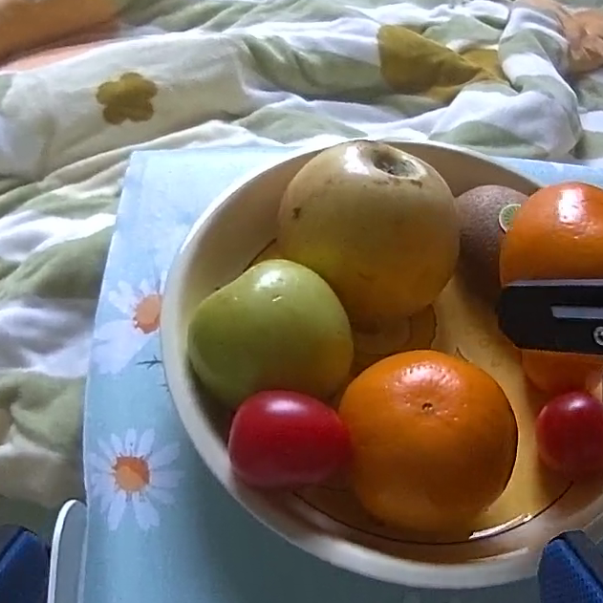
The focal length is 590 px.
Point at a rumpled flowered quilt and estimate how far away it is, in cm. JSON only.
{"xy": [11, 96], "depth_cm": 54.9}
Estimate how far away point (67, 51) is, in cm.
60.6
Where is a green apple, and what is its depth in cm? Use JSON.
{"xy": [270, 344], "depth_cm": 18.1}
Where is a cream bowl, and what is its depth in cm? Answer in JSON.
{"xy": [203, 438], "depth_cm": 18.2}
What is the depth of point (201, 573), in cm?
19.3
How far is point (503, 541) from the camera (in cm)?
18.6
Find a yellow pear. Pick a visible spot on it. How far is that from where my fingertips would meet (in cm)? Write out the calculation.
Where the fingertips would meet: pixel (294, 517), depth ≈ 13.1 cm
Yellow pear: pixel (366, 238), depth ≈ 20.0 cm
Ahead = object depth - fingertip depth = 20.0 - 13.1 = 6.9 cm
Right of the fingertips ≈ 2.5 cm
Down from the fingertips ≈ -7.8 cm
Total distance = √(ahead² + right² + down²) = √(6.9² + 2.5² + (-7.8)²) = 10.7 cm
